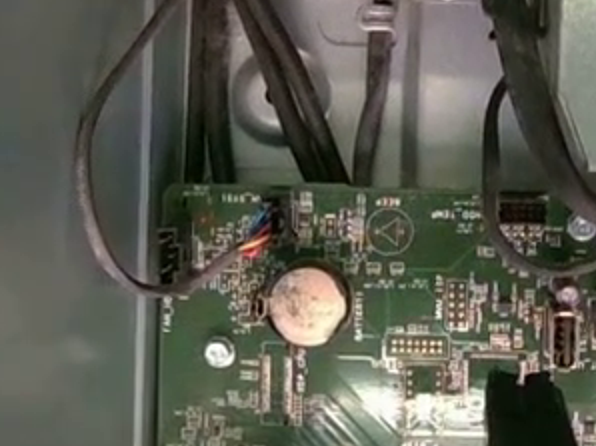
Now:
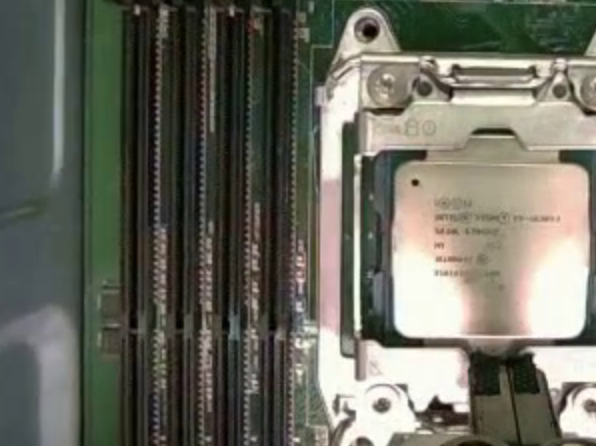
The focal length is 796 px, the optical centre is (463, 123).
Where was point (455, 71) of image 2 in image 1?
out of view
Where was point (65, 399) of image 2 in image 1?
out of view
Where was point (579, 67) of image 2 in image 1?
out of view
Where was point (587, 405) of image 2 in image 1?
out of view
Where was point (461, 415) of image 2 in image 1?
out of view
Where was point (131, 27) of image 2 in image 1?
out of view
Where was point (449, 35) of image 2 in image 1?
out of view
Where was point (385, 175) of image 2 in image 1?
out of view
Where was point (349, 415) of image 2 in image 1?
out of view
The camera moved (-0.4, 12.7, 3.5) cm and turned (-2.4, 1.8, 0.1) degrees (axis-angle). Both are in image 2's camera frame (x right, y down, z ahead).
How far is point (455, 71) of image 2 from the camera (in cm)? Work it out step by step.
Match in image 1: out of view, so can't triangulate
Depth by eye: about 17.3 cm
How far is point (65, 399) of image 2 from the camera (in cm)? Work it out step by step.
Match in image 1: out of view, so can't triangulate
Depth by eye: about 17.7 cm
